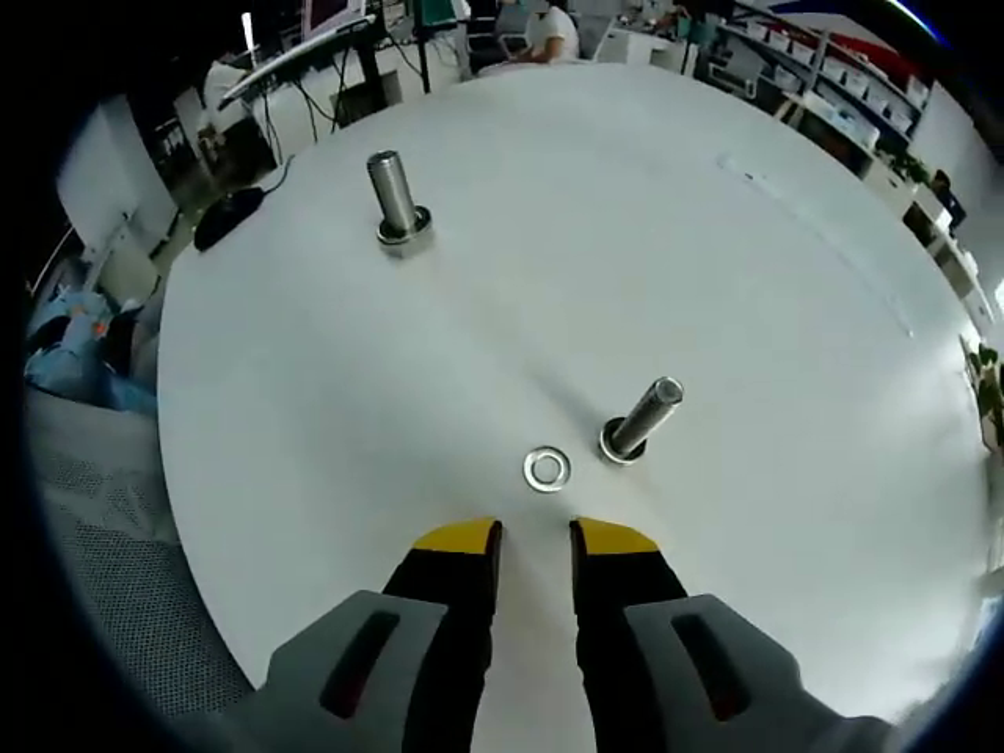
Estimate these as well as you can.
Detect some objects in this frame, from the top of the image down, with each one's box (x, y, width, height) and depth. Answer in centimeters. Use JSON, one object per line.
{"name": "silver metal bolt", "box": [367, 151, 64, 95], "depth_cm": 17.2}
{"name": "metal washer", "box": [376, 206, 55, 40], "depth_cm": 17.8}
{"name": "silver metal bolt", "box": [599, 376, 85, 88], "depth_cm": 11.5}
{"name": "metal washer", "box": [599, 417, 47, 49], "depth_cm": 13.1}
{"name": "metal washer", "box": [522, 446, 49, 47], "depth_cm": 13.4}

